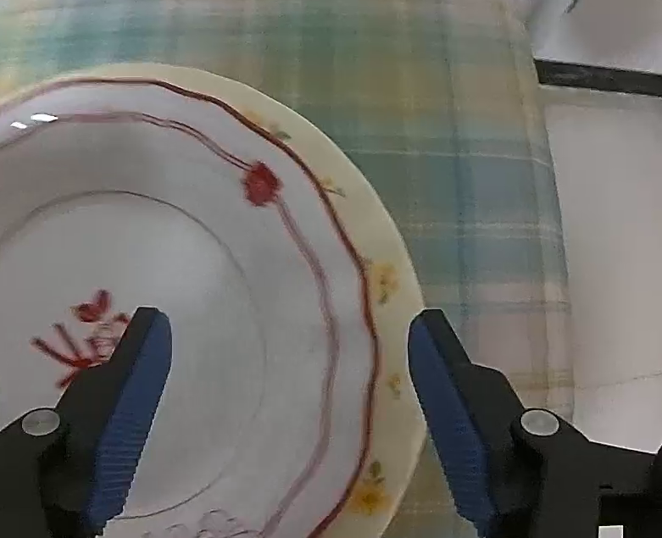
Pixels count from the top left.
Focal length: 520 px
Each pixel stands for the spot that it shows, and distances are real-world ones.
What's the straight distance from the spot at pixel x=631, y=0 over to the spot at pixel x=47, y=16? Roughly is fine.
36 inches

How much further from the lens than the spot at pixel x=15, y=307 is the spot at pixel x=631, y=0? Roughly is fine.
22 inches

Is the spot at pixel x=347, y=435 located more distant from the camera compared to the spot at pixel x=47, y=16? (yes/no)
No

